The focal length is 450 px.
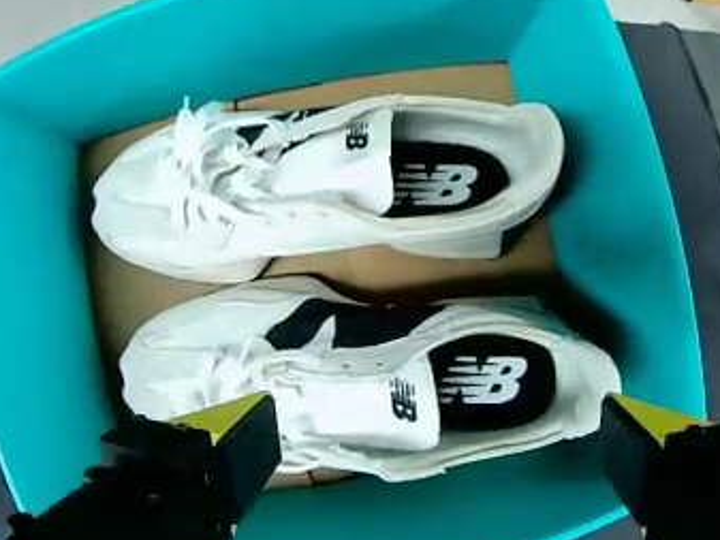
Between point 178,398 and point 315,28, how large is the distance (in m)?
0.224

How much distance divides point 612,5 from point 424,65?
1.297 meters

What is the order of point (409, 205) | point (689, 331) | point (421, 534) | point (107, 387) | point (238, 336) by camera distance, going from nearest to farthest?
1. point (689, 331)
2. point (421, 534)
3. point (238, 336)
4. point (409, 205)
5. point (107, 387)

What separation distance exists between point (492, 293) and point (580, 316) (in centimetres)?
6.4

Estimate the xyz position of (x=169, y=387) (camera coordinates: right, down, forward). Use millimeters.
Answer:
(-112, 68, 239)

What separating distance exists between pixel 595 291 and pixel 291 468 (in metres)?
0.206

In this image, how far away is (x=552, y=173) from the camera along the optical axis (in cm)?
19.0

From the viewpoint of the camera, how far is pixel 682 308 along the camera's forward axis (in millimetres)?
171

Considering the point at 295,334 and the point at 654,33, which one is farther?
the point at 654,33

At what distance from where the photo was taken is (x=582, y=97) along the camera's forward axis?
215 millimetres

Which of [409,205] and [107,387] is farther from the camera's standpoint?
[107,387]

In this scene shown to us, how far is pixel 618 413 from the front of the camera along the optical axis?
89 mm

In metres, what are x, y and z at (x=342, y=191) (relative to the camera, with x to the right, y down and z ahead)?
(-0.008, -0.035, 0.201)

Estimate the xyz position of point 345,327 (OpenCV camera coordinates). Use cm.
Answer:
(-0.8, 3.0, 23.0)

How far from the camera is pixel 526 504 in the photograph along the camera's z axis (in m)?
0.203

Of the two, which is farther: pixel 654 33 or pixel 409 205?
pixel 654 33

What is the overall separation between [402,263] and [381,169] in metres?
0.116

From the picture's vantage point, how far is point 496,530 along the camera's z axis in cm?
18.7

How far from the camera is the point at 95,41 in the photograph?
186 mm

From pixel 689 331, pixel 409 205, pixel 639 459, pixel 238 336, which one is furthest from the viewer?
pixel 409 205

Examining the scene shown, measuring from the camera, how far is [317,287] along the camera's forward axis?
286 millimetres

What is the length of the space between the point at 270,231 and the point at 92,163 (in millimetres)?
207

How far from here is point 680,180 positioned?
1.019ft
